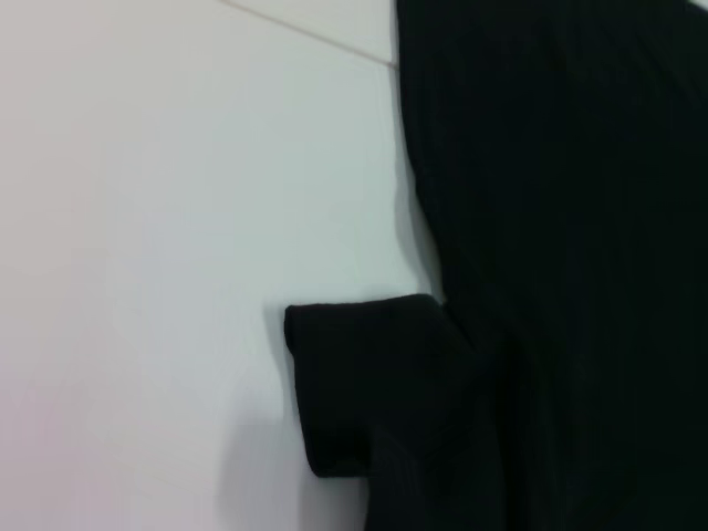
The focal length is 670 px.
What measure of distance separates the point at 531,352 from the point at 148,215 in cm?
16.7

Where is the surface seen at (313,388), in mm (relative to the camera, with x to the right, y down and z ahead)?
(-12, 42, 239)

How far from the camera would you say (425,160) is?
33.7 cm

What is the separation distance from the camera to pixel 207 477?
0.207 meters

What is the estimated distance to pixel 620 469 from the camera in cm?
27.8

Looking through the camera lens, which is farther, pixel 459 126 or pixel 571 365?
pixel 459 126

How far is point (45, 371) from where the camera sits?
0.202m

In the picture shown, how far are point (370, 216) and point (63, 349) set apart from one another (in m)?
0.142

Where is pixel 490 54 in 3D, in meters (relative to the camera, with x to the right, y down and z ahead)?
(0.087, -0.129, 0.408)

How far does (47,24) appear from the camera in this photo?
27.2 cm

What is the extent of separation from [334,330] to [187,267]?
59mm

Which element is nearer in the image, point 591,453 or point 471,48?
point 591,453

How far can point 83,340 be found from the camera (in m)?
0.212

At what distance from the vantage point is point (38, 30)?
26.9 centimetres

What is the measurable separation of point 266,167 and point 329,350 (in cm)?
8.7

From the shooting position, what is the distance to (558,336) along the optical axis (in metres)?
0.302

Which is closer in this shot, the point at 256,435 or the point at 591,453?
the point at 256,435
